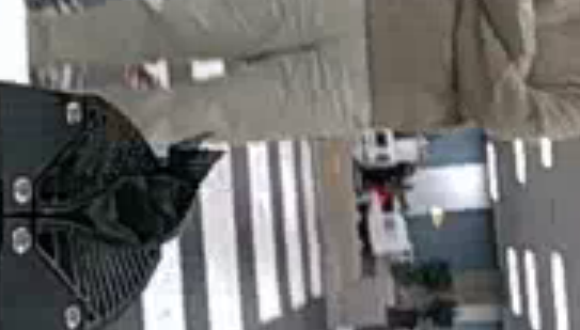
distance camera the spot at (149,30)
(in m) About 1.75 metres
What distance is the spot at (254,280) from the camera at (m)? About 3.87 metres
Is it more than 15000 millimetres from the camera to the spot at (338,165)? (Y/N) N
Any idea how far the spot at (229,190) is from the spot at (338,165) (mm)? About 2970 millimetres
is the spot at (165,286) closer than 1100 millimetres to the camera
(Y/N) N
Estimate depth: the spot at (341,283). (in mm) About 6149 millimetres
